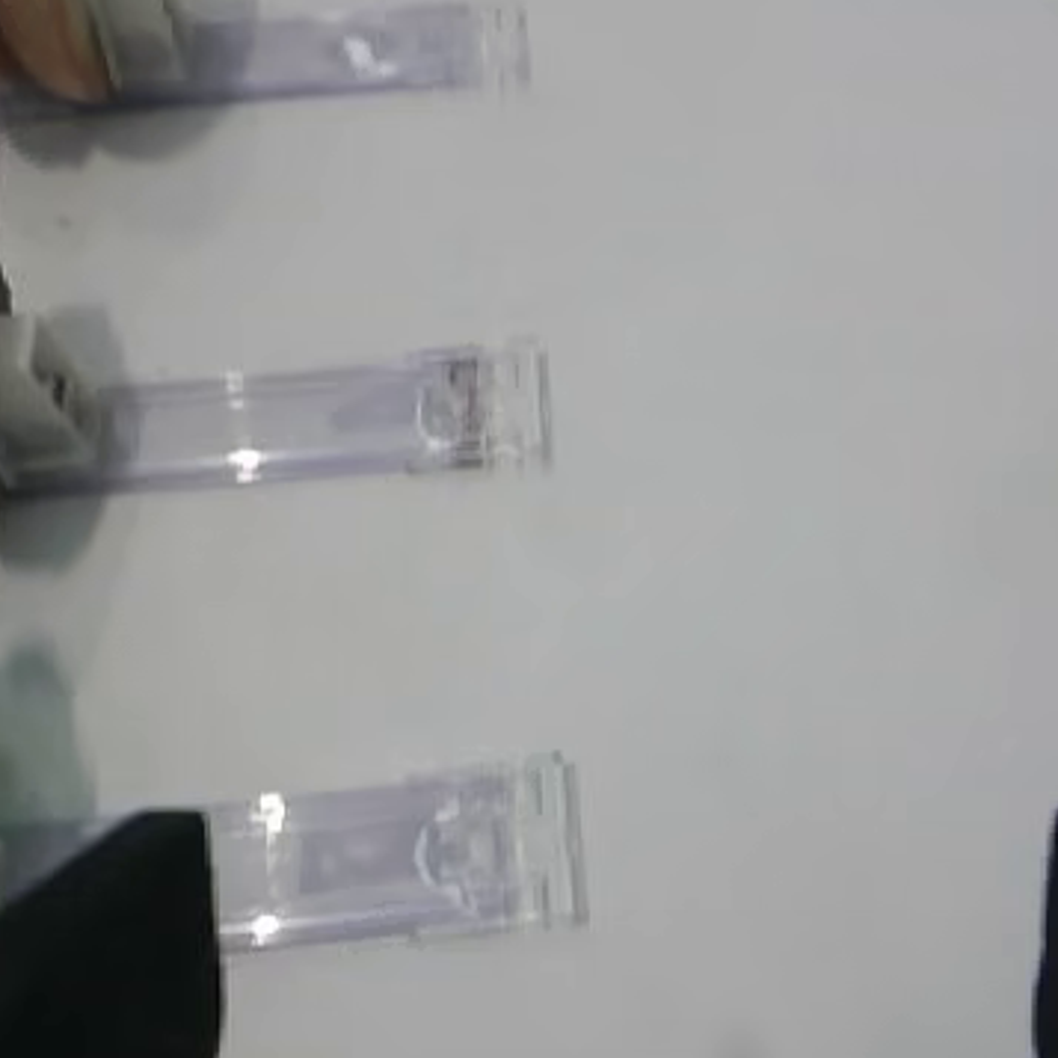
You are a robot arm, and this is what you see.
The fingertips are 189 mm off the work surface.
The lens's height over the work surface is 308 mm.
